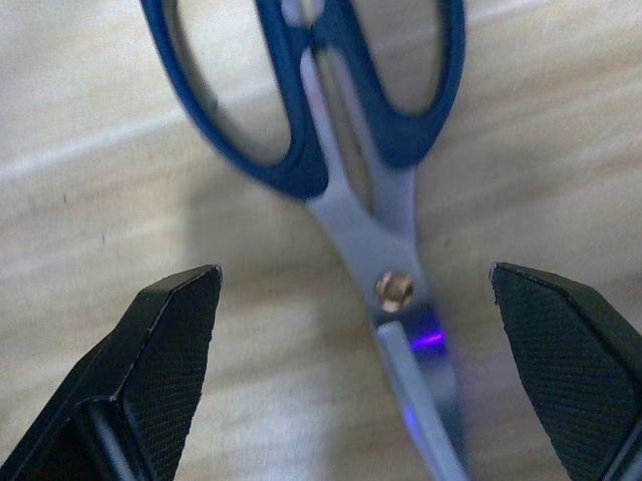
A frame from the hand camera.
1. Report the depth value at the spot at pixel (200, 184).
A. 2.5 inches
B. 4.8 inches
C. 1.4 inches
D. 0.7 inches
B. 4.8 inches
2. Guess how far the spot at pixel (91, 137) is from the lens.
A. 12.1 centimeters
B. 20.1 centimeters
A. 12.1 centimeters
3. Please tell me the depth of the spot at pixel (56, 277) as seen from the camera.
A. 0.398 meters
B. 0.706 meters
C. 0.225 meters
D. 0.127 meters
D. 0.127 meters
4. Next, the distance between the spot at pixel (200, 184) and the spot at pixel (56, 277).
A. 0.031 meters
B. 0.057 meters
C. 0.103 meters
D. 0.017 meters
B. 0.057 meters
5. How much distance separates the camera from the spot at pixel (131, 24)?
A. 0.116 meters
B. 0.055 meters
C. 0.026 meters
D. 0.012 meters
A. 0.116 meters
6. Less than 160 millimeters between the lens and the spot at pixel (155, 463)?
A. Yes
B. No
A. Yes
